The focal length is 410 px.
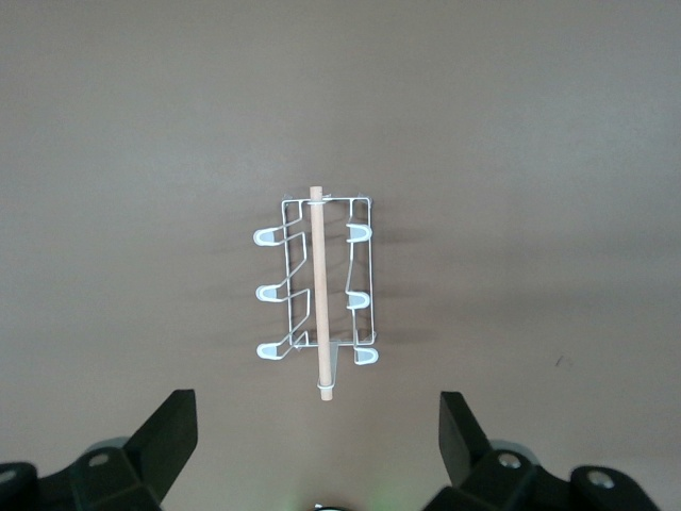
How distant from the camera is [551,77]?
1.939 feet

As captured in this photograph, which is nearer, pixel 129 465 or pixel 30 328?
pixel 129 465

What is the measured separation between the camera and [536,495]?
0.10 meters

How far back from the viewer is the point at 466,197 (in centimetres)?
62.0

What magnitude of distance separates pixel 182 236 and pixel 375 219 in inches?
11.82

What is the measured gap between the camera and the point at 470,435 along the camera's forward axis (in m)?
0.12

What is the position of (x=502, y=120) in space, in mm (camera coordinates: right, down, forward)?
(233, -204, 602)

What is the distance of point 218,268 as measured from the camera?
2.124 ft

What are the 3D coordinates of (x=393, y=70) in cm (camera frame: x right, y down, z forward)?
(7.2, -27.5, 59.6)

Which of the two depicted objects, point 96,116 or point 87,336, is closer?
point 96,116

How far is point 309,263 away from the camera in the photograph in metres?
0.64

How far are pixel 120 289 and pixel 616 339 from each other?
0.79 meters

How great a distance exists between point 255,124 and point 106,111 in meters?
0.23

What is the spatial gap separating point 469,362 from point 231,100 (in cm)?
54.6

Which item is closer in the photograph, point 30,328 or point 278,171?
point 278,171

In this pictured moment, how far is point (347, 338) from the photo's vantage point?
656 millimetres

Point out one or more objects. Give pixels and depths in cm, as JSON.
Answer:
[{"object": "holder", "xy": [359, 300], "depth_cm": 48.2}]

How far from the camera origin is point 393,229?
63.0 centimetres
